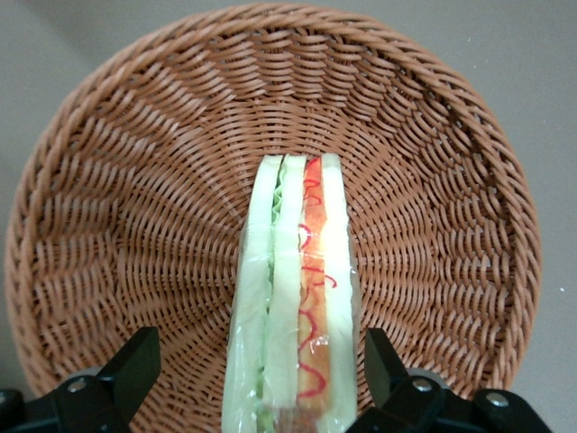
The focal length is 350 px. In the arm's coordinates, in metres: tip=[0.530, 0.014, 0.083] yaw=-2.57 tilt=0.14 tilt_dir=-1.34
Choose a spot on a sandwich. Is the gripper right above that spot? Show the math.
Sandwich: at (297, 298)
Spot straight below the gripper: (264, 333)
Gap right in the picture ≈ 0.014 m
Gap up in the picture ≈ 0.020 m
Picture right, in the arm's axes = (cos(yaw), sin(yaw)) = (cos(-2.57), sin(-2.57)) = (-0.841, -0.541)
Picture up, in the arm's axes = (-sin(yaw), cos(yaw)) = (0.541, -0.841)
Move = gap right * picture right + gap up * picture up = 0.014 * (-0.841, -0.541) + 0.020 * (0.541, -0.841) = (-0.001, -0.024) m
Goal = tip + move = (0.530, 0.014) + (-0.001, -0.024) = (0.529, -0.010) m
Length of the move = sqrt((-0.001)^2 + (-0.024)^2) = 0.024 m
Lined up (within 0.02 m)? 0.024 >= 0.02, so no
